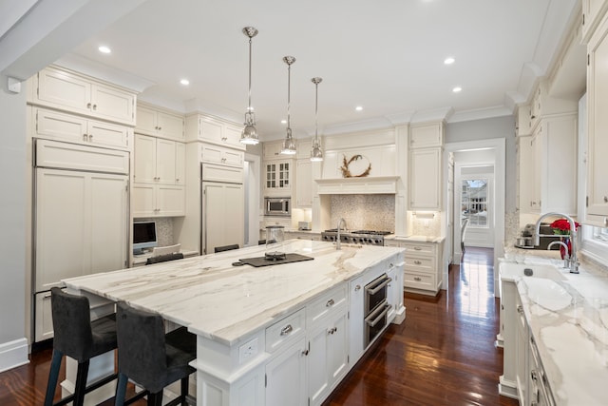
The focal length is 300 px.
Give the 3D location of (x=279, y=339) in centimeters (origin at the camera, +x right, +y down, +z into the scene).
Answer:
(-13, 72, 159)

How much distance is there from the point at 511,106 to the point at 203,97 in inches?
174

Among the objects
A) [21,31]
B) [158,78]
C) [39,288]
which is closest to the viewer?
[21,31]

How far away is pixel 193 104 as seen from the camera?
14.5 feet

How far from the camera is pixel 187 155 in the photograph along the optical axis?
460 centimetres

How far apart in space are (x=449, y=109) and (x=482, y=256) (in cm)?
490

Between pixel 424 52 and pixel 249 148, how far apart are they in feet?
13.5

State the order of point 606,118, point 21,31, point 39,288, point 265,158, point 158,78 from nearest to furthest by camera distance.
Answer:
point 606,118 → point 21,31 → point 39,288 → point 158,78 → point 265,158

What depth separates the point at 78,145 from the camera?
3123 millimetres

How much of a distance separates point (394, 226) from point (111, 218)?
14.4ft

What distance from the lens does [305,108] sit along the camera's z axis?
187 inches

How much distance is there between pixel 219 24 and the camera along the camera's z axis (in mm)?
2504

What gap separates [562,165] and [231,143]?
4367mm

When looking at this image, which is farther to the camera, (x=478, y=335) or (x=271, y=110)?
(x=271, y=110)

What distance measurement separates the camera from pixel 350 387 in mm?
2346

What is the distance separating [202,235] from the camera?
14.9ft

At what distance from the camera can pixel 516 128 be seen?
4.46 metres

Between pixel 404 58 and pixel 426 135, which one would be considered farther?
pixel 426 135

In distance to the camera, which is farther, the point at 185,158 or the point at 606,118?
the point at 185,158

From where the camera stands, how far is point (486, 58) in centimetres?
306

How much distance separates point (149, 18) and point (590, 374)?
333cm

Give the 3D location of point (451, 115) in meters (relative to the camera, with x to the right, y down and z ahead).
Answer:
(2.40, -1.42, 4.91)

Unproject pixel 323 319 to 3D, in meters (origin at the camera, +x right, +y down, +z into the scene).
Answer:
(0.13, 0.77, 2.01)
